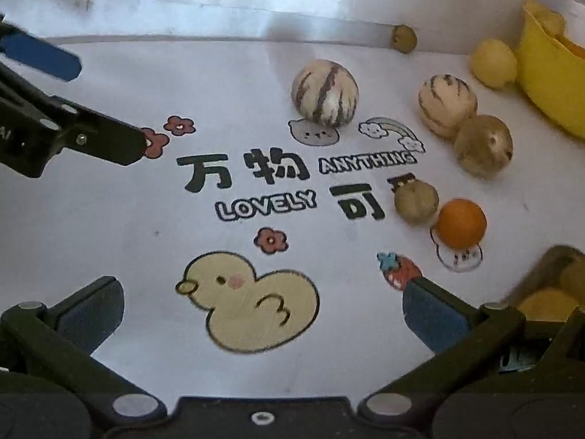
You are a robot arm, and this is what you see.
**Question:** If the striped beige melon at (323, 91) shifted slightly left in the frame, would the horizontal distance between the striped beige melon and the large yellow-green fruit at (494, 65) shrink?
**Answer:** No

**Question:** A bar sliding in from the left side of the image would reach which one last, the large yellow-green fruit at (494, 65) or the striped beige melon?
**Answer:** The large yellow-green fruit

